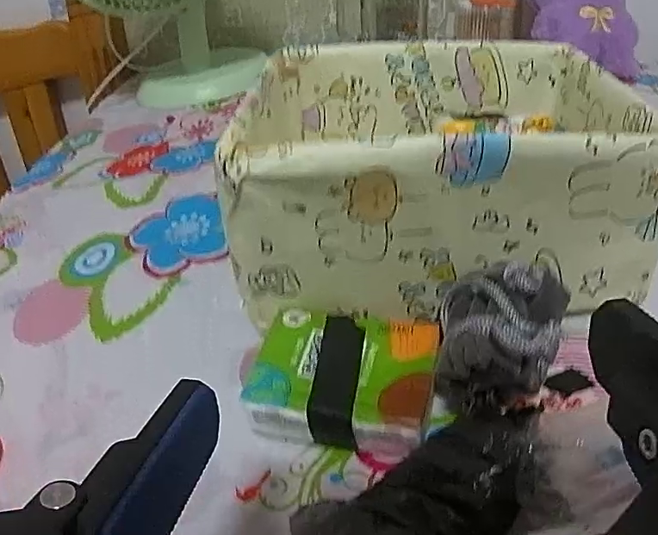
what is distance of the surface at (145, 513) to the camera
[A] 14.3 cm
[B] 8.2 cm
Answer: B
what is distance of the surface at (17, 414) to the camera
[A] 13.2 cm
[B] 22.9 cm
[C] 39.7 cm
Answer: B
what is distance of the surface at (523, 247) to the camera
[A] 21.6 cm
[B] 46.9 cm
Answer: A
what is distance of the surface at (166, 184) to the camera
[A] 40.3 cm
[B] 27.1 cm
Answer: A
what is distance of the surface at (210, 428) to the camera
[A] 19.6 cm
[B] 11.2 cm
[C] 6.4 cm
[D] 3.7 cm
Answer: B
